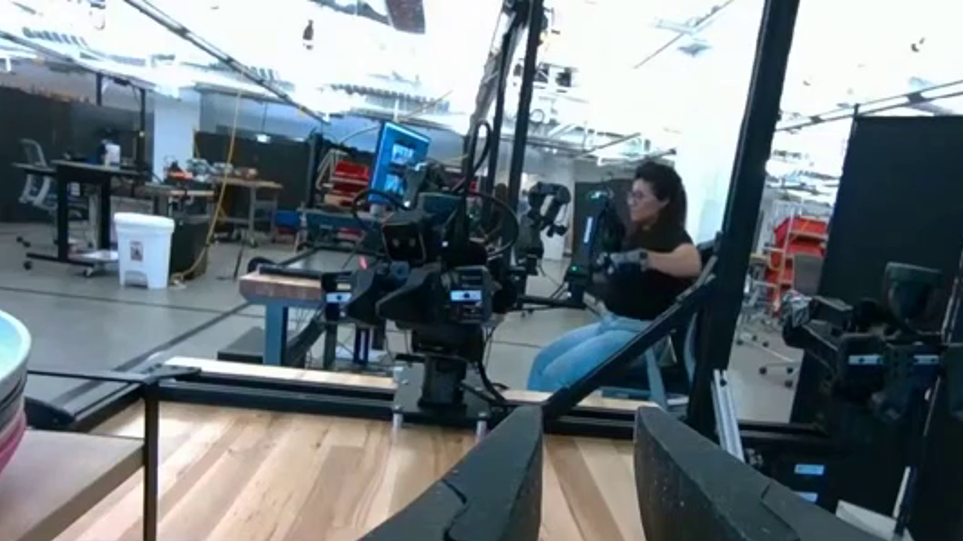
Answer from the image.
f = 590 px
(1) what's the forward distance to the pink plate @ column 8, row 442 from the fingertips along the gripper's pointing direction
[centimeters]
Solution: The pink plate @ column 8, row 442 is 9.2 cm ahead.
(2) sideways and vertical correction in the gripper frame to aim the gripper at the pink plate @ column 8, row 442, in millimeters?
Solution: Move 210 mm to the left and 57 mm down.
